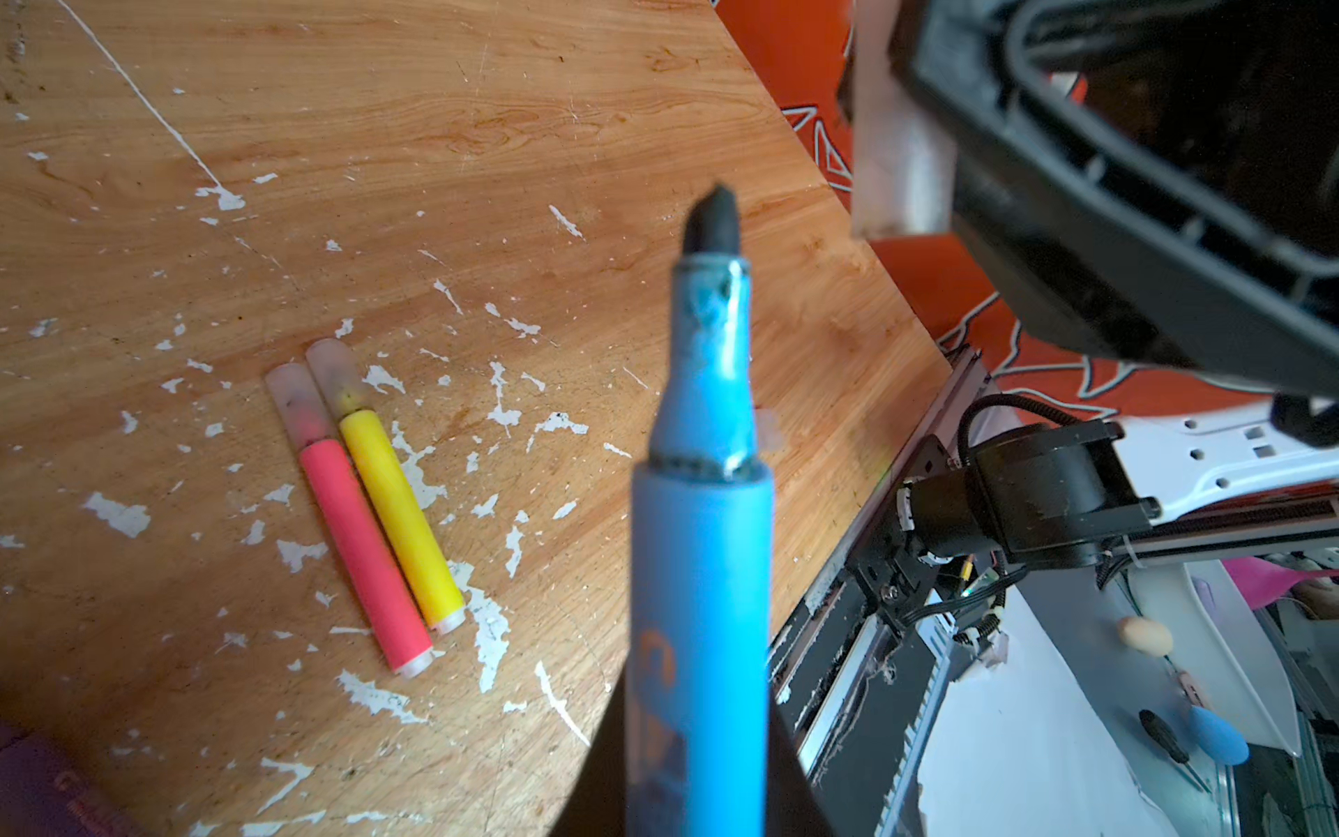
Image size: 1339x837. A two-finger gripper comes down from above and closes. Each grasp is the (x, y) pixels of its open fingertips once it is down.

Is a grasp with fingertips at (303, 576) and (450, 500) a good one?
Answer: Yes

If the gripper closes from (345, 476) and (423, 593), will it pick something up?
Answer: No

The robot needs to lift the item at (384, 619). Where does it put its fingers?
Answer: [[292, 528], [430, 470]]

